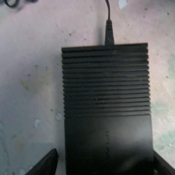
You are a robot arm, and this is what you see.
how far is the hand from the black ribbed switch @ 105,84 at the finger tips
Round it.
Close to 0.06 meters.

